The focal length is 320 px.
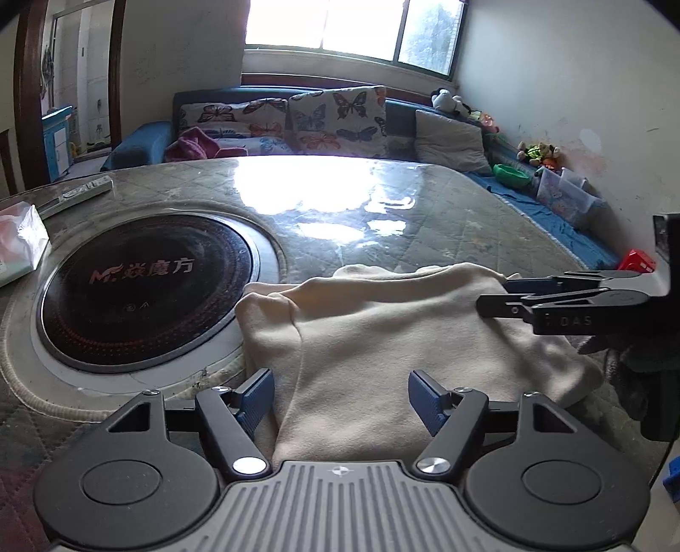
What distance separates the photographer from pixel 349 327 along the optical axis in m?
0.21

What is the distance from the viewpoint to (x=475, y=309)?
0.24 meters

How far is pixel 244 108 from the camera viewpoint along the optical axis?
142.2 centimetres

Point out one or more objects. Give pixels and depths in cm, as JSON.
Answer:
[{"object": "remote", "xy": [81, 195], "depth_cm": 33.3}, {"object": "cream garment", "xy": [383, 336], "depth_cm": 20.9}, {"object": "black induction hob", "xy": [145, 293], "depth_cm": 23.6}]

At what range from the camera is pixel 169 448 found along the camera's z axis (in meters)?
0.06

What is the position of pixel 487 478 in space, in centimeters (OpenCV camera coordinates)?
(3.0, 3.6, 5.1)

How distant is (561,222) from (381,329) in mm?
1891

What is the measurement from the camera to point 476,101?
89.45 inches

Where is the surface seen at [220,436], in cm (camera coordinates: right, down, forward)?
(-3.0, 3.4, 7.0)

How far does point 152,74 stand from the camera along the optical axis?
1.22 m

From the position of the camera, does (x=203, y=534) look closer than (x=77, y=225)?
Yes

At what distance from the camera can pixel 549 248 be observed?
0.43 meters

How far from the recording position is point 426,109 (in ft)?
6.22

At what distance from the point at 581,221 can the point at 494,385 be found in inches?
76.41

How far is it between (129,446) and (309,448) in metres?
0.09

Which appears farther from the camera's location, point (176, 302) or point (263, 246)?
point (263, 246)

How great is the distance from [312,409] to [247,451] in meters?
0.10

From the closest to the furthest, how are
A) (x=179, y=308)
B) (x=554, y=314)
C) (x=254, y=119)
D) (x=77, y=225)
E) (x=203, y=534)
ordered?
(x=203, y=534)
(x=554, y=314)
(x=179, y=308)
(x=77, y=225)
(x=254, y=119)
